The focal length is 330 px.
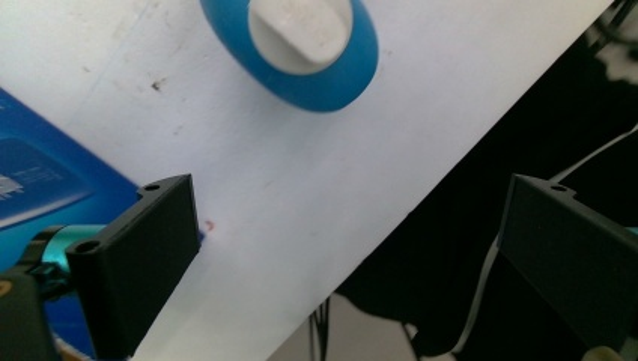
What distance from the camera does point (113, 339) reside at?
6.6 centimetres

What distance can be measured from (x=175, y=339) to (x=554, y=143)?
498 mm

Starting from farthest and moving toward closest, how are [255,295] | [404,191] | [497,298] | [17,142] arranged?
[497,298], [255,295], [404,191], [17,142]

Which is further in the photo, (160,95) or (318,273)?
(318,273)

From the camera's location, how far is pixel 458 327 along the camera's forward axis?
0.422 metres

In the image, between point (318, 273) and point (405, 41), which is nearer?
point (405, 41)

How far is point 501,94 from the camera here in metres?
0.297

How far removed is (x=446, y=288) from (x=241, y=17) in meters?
0.410

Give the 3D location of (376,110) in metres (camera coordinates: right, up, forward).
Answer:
(0.052, 0.064, 0.296)

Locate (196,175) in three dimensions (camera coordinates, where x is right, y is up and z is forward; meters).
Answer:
(-0.114, 0.005, 0.304)

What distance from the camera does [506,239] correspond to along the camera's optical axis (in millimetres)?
103

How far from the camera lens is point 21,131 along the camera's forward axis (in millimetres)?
249

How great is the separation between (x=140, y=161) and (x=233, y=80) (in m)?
0.114

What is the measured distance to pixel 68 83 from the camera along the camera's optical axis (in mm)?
275

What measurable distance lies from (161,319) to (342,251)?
0.205 meters

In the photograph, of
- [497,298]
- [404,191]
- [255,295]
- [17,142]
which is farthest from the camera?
[497,298]

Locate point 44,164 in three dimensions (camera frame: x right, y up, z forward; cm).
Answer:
(-20.2, 1.2, 23.9)

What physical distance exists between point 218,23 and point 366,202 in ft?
0.757

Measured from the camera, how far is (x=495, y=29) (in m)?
0.281

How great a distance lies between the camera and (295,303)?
13.76 inches

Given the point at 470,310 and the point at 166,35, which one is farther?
the point at 470,310

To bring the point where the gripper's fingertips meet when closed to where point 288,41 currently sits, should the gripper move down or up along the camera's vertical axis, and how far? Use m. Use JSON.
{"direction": "up", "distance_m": 0.048}

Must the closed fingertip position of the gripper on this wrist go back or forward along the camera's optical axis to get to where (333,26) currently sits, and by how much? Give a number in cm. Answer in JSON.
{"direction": "back", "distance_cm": 2.1}

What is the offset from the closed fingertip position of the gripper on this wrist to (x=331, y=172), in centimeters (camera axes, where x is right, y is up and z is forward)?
(0.2, 1.5, 19.7)

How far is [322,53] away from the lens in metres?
0.095

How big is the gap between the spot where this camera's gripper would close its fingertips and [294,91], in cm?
5.0

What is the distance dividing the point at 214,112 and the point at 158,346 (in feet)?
0.865
